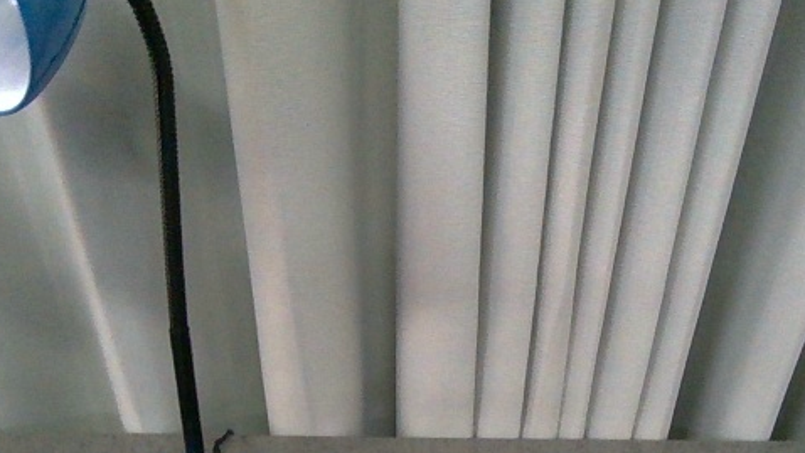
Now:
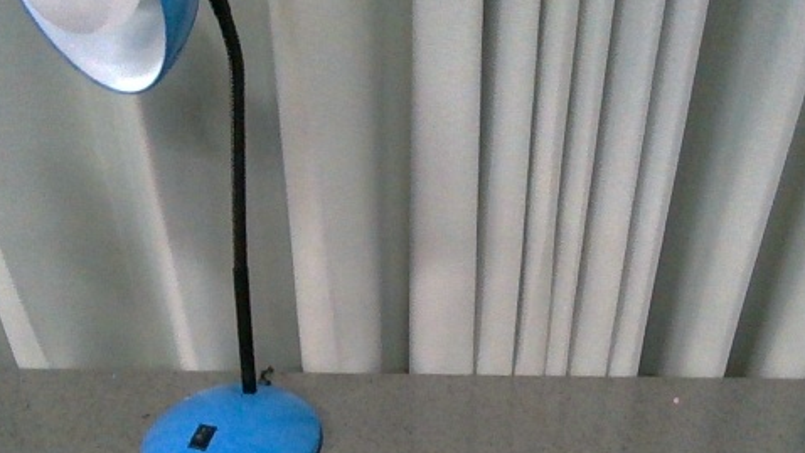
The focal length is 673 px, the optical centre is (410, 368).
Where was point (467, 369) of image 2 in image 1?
[466, 432]
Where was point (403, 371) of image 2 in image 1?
[389, 434]
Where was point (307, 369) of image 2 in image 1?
[274, 432]
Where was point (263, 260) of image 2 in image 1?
[217, 303]
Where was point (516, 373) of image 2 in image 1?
[524, 435]
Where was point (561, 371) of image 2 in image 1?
[578, 433]
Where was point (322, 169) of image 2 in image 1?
[285, 197]
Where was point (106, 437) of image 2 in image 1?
out of view
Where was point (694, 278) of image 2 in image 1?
[740, 325]
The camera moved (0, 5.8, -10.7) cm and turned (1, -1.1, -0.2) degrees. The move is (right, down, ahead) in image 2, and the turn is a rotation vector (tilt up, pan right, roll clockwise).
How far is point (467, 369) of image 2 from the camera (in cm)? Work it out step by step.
In image 1: (466, 432)
Lens distortion: small
Corrected for the turn = (466, 432) rotated by (-1, 1.1, 0.2) degrees = (479, 444)
Shift in y = 444 - 369 = 75 px
Pixels from centre = 444 - 368 = 76 px
Depth = (focal length × move down - pixels from centre × move ahead) / shift = (673 × 5.8 - 76 × (-10.7)) / 75 = (3903.4 - (-813.2)) / 75 = 4716.6 / 75 = 62.9 cm
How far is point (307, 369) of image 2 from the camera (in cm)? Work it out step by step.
In image 1: (274, 432)
Lens distortion: small
Corrected for the turn = (274, 432) rotated by (-1, 1.1, 0.2) degrees = (287, 443)
Shift in y = 443 - 369 = 74 px
Pixels from centre = 443 - 368 = 75 px
Depth = (focal length × move down - pixels from centre × move ahead) / shift = (673 × 5.8 - 75 × (-10.7)) / 74 = (3903.4 - (-802.5)) / 74 = 4705.9 / 74 = 63.6 cm
